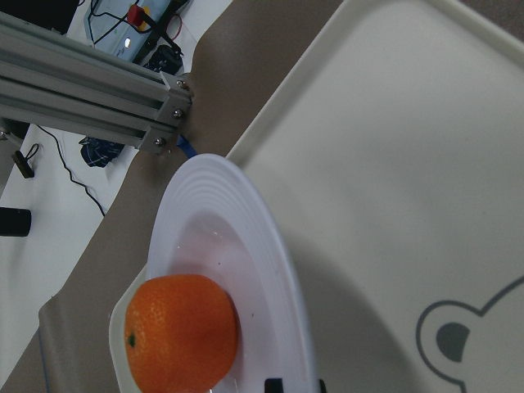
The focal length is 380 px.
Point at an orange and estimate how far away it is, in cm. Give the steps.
Position in the image: (181, 333)
Opposite edges: (124, 333), (237, 333)
Size in pixels = 237 − 124 = 113 px
Actual size ≈ 5.6 cm
Distance from the camera = focal length × actual size ÷ size in pixels = 380 × 5.6 ÷ 113 = 18.8 cm
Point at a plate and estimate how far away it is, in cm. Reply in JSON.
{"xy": [215, 231], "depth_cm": 20.6}
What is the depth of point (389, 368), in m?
0.19
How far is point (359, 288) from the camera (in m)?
0.20
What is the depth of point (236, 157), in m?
0.27
